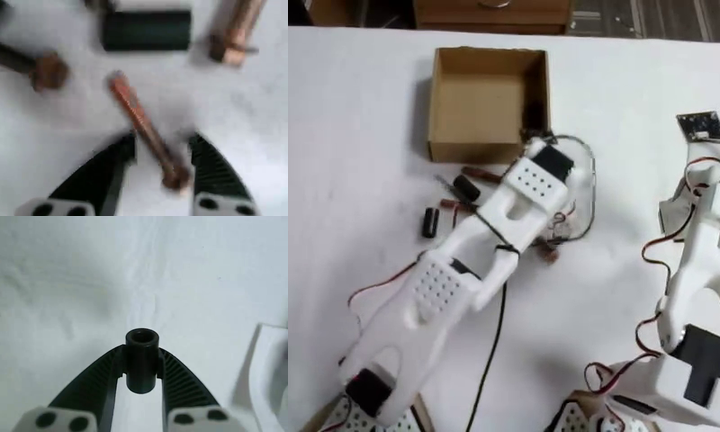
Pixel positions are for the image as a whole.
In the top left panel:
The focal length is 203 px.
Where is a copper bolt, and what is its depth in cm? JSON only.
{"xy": [143, 124], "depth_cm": 11.4}
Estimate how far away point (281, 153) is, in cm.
12.0
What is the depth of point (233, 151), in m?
0.12
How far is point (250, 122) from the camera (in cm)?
11.2
